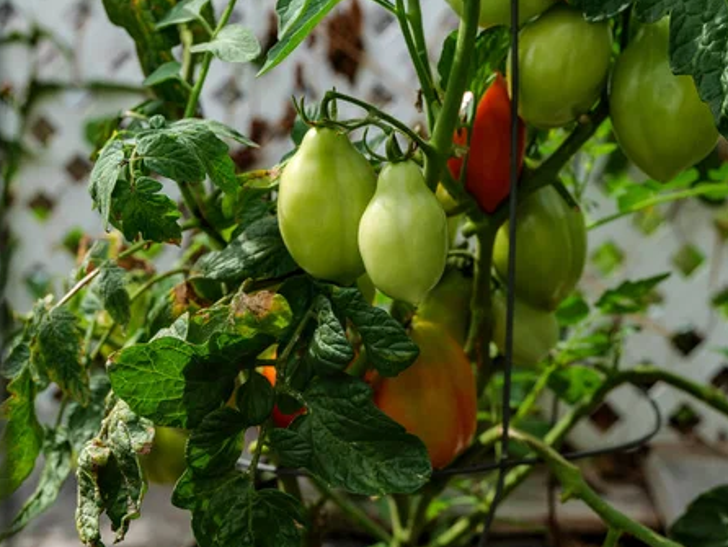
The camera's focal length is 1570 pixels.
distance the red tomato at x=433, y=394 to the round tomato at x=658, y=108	18.3 cm.
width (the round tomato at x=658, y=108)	4.3 cm.
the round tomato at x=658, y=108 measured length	7.0 cm.
